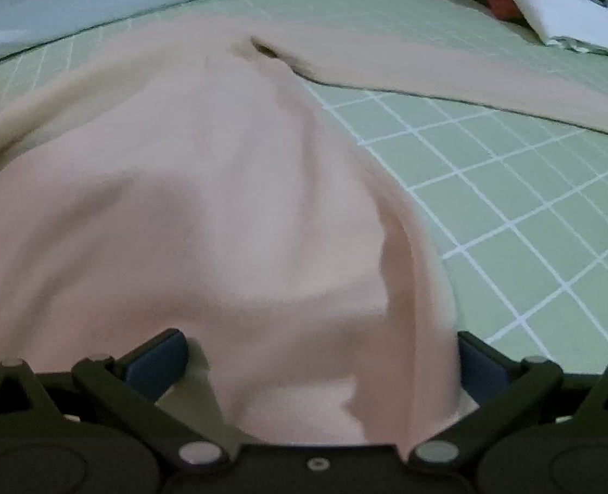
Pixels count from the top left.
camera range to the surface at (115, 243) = 168 mm
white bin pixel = not visible
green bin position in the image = not visible
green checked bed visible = true
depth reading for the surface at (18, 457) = 46 mm
